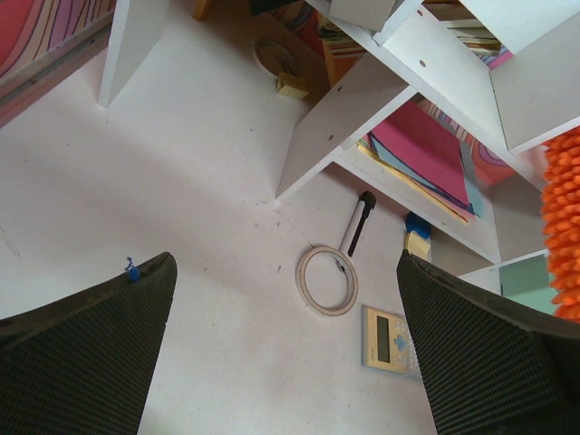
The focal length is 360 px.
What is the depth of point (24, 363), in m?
0.07
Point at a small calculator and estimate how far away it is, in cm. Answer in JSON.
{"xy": [387, 343], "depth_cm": 47.7}
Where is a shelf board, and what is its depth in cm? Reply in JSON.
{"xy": [476, 235], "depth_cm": 51.9}
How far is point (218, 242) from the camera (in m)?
0.42
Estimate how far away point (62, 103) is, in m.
0.39
